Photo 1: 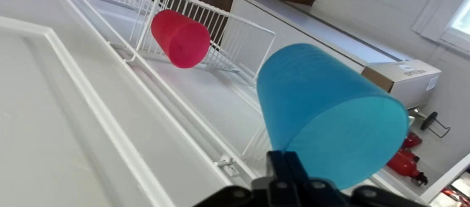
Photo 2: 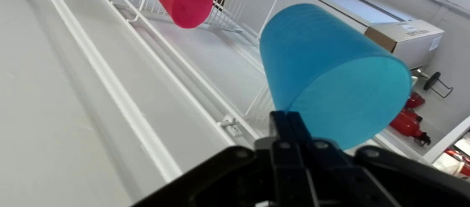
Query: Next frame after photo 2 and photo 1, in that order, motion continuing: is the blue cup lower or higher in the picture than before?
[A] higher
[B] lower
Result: [B]
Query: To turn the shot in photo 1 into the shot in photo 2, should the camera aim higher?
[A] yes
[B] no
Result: [B]
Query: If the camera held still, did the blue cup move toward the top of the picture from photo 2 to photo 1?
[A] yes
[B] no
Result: [B]
